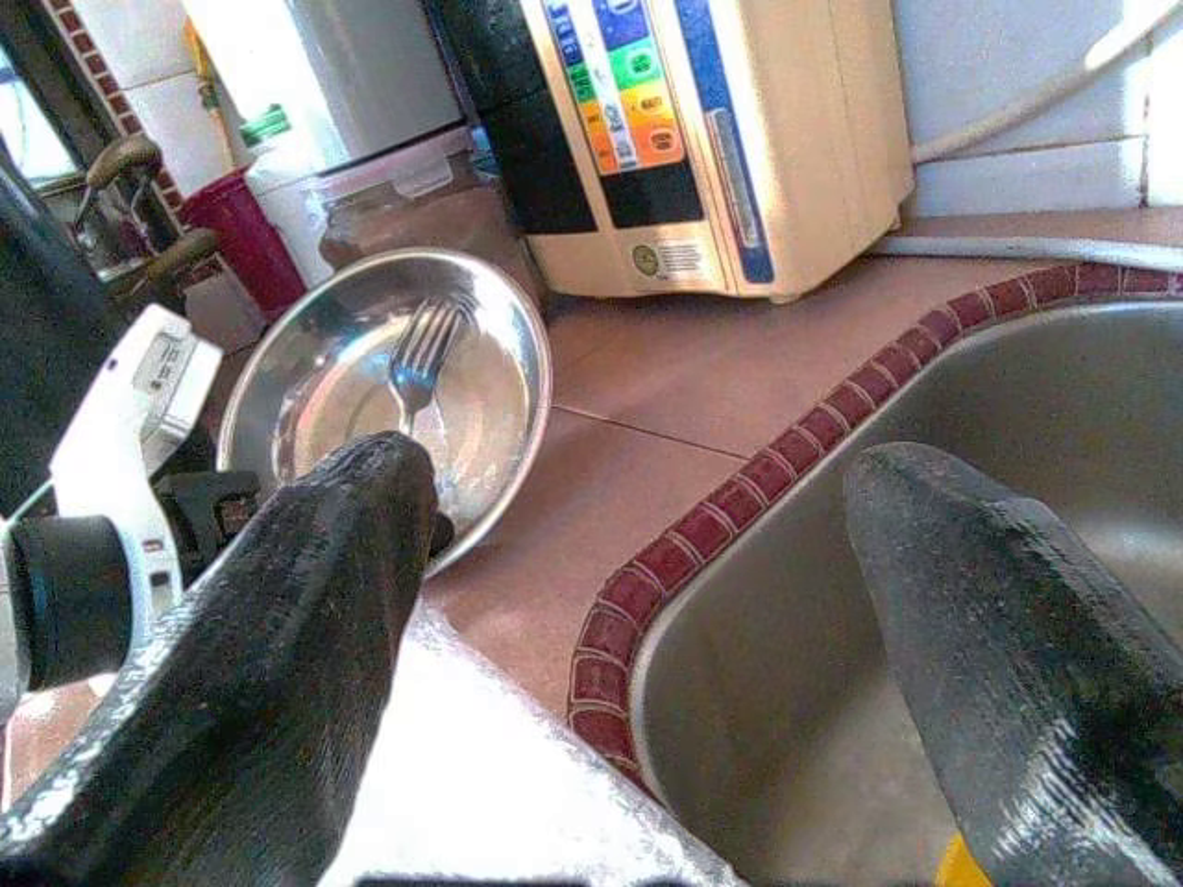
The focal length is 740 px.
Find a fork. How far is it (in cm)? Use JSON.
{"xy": [433, 328], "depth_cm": 35.5}
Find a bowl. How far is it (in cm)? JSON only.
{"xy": [315, 388], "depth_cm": 36.0}
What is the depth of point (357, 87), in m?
0.46
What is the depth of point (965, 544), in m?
0.07
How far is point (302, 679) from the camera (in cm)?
6.1
